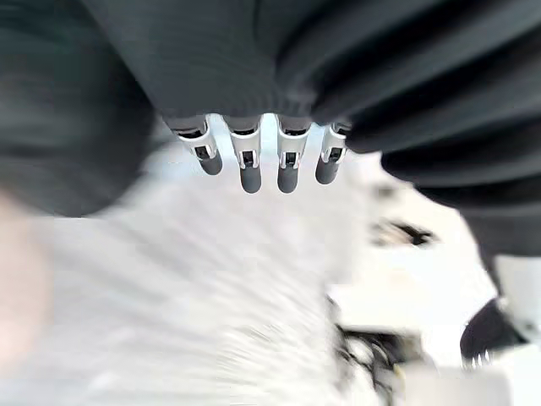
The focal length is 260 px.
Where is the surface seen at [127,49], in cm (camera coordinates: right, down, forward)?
(-3.3, -3.7, 5.8)

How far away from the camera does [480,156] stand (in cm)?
6.8

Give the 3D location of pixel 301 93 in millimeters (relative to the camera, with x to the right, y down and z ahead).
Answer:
(6, -31, 66)

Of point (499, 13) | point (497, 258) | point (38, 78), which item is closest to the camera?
point (499, 13)

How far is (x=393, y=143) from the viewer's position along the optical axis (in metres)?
0.07

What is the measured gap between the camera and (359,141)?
7.2cm

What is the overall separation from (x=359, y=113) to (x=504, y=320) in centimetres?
38.5

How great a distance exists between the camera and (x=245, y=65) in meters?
0.06

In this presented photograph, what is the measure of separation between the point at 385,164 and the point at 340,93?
5.0cm

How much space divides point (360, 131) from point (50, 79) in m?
0.21

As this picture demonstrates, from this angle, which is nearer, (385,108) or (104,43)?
(385,108)

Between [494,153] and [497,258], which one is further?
[497,258]

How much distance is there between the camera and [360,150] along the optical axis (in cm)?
7.5

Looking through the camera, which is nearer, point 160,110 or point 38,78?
point 160,110

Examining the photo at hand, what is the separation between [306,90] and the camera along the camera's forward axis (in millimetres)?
64

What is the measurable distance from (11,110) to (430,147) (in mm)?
246

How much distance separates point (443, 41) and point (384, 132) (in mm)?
24

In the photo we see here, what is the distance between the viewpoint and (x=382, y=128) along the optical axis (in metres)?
0.07

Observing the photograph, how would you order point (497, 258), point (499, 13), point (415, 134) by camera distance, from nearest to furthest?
point (499, 13), point (415, 134), point (497, 258)

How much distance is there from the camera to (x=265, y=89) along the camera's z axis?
6.9cm

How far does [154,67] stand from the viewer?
0.06 meters

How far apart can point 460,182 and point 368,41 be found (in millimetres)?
54

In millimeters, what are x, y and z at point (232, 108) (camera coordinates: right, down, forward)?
(-13, -32, 77)
